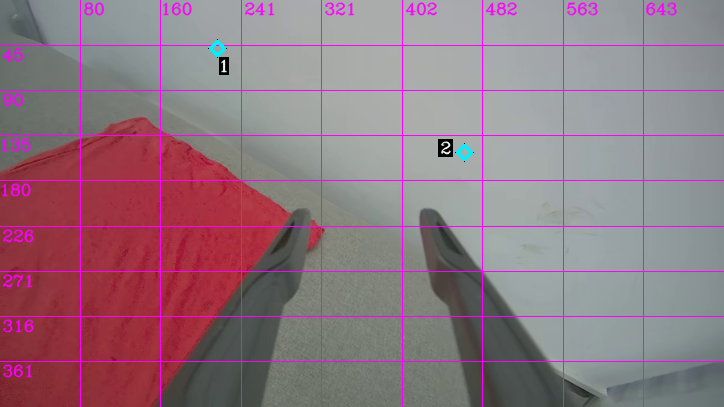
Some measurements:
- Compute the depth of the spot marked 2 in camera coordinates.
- The spot marked 2 appears at a camera distance of 49.4 cm.
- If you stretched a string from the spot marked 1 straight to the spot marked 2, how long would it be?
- Measured point to point, the spot marked 1 and the spot marked 2 are 52.2 cm apart.
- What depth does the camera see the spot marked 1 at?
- The distance from the camera to the spot marked 1 is 54.1 cm.
